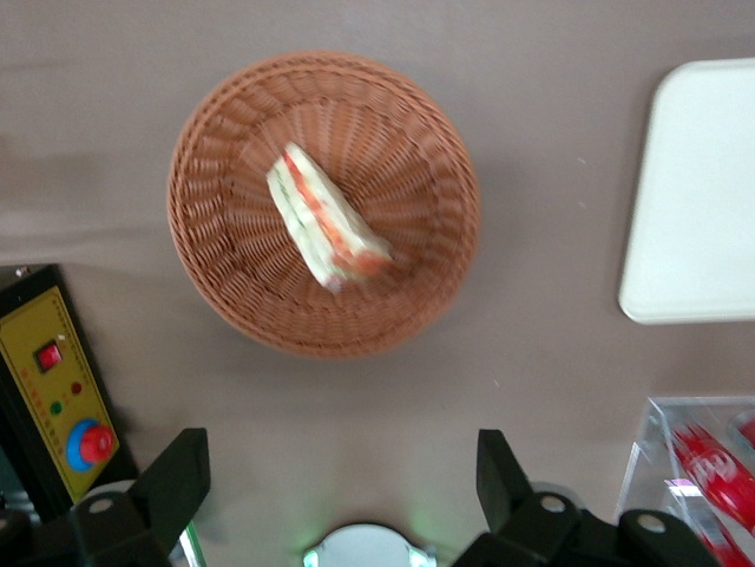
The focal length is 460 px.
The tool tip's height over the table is 346 mm.
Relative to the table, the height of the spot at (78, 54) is 0 mm.
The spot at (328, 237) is 114 mm above the table.
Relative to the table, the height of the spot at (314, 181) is 68 mm.
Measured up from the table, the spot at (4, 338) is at 105 mm.
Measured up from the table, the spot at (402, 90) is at 50 mm.
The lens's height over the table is 474 mm.
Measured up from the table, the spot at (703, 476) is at 104 mm.
